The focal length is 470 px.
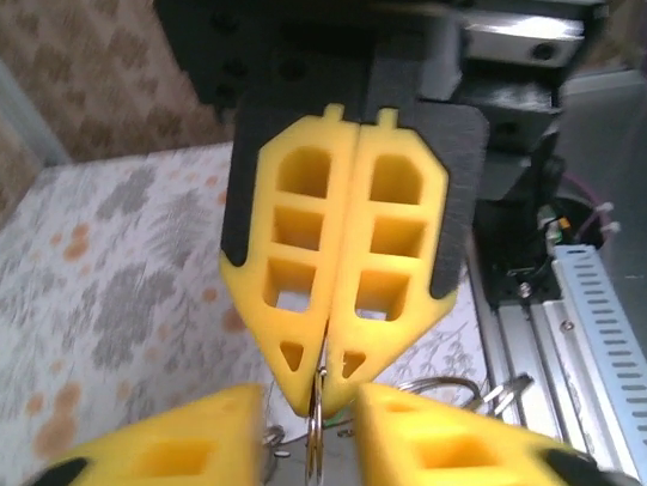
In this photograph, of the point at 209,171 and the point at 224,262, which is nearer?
the point at 224,262

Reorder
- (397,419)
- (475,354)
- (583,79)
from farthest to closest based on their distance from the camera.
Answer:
(583,79) → (475,354) → (397,419)

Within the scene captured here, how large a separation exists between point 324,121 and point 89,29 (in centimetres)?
76.9

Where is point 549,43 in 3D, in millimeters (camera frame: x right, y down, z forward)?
(53, -47, 110)

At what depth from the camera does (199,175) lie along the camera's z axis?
2.391 ft

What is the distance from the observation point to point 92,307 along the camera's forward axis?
1.905ft

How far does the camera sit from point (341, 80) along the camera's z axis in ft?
0.330

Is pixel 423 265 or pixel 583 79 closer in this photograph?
pixel 423 265

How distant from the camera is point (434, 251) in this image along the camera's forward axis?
9.8 cm

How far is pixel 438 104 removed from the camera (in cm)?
9.7

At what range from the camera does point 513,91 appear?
0.397ft

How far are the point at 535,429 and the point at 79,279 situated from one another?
56.5 cm

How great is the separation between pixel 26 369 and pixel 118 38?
50.2 centimetres

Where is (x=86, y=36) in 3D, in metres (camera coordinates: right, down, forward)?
(-0.374, -0.326, 0.709)

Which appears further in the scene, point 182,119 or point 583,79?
point 182,119

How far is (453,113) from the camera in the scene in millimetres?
97

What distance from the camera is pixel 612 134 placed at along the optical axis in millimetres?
612

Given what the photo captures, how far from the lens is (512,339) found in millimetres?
451

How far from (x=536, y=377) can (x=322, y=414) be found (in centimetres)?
38.6

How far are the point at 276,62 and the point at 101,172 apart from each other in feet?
2.591

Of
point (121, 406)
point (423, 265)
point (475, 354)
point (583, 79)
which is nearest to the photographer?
point (423, 265)

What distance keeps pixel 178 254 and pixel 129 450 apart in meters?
0.574

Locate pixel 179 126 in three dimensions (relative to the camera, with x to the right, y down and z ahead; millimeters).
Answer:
(-261, -211, 830)
